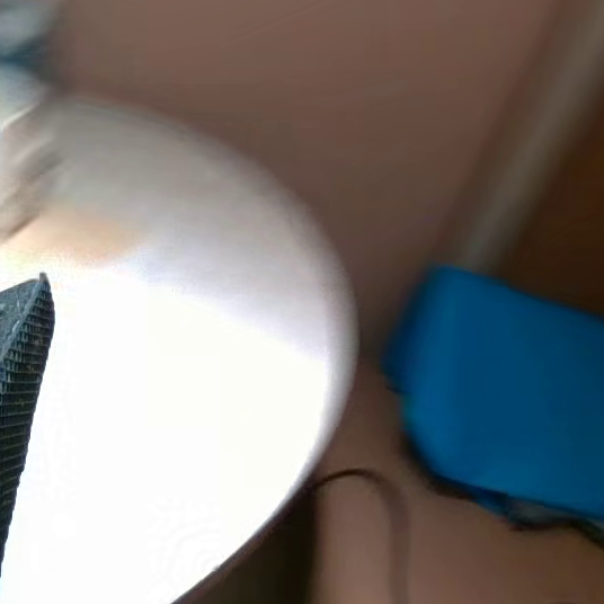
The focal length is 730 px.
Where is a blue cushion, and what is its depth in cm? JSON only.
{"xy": [518, 397], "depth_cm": 78.1}
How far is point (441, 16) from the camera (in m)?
0.70
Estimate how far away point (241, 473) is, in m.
0.42
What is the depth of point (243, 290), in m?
0.55
